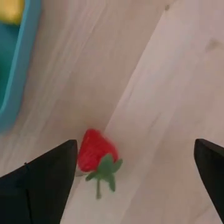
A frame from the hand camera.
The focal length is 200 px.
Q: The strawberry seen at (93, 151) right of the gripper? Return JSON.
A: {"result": false}
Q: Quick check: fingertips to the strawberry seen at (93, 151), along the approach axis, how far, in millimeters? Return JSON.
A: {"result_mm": 31}
